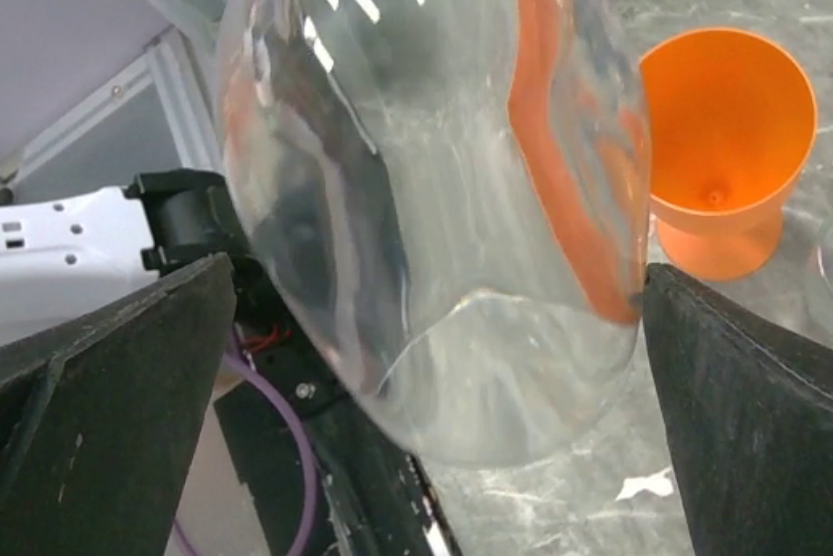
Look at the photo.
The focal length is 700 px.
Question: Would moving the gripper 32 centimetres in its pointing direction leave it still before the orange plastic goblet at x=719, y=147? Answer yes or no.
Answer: no

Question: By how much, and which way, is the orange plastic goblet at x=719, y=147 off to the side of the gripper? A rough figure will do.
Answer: 14 centimetres right

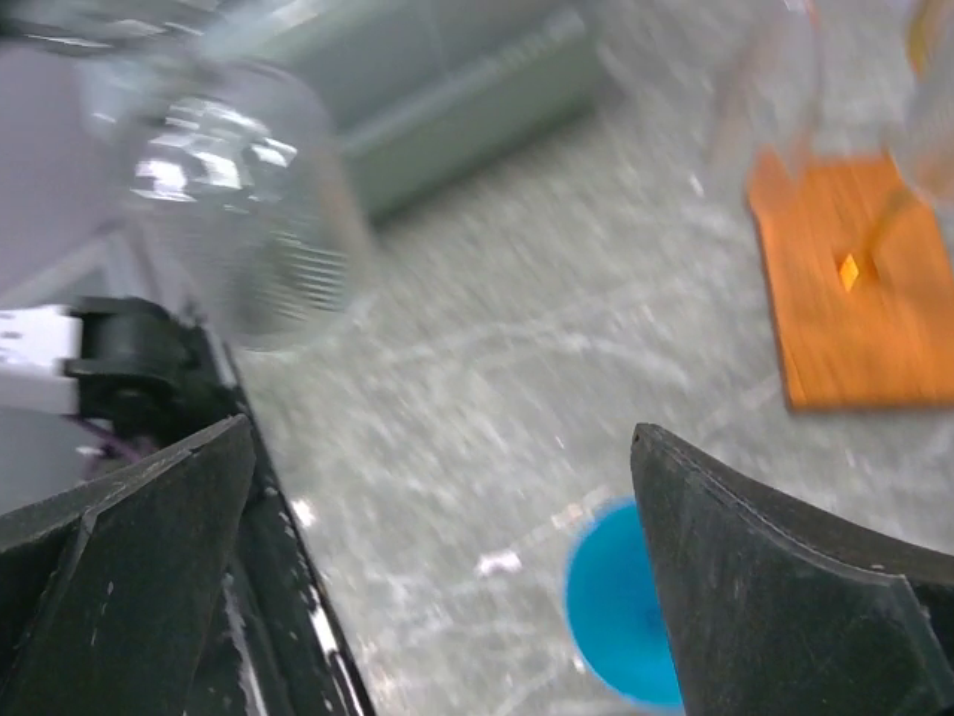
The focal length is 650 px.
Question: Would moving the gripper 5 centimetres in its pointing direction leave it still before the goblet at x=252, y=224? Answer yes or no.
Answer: yes

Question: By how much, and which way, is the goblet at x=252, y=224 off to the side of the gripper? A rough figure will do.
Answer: 5 centimetres left

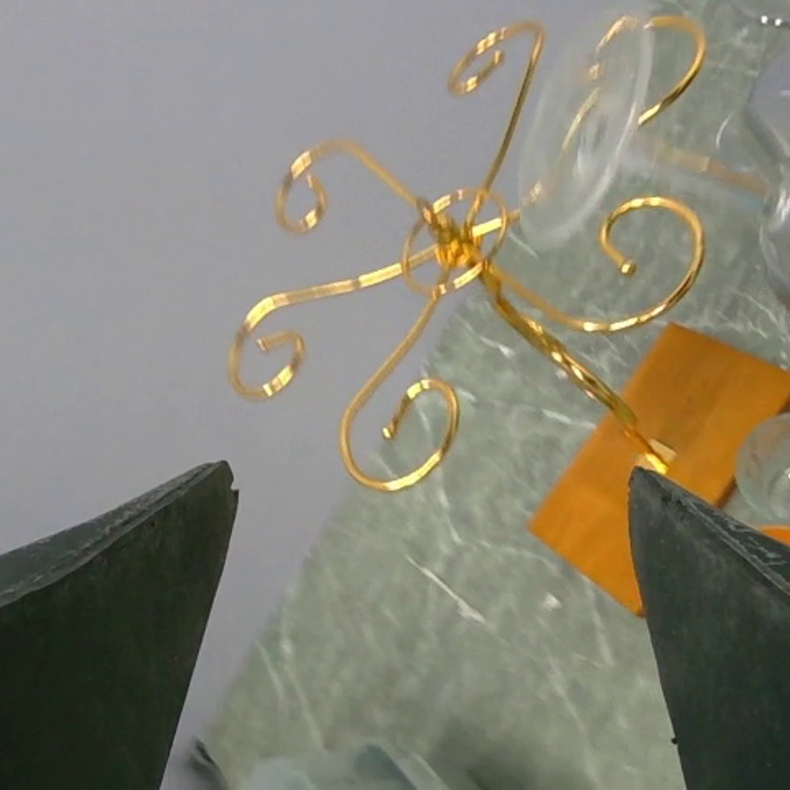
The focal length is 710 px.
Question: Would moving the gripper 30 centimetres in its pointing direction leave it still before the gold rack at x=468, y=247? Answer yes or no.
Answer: no

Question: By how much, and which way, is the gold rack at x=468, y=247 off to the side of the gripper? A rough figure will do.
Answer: 1 centimetre right

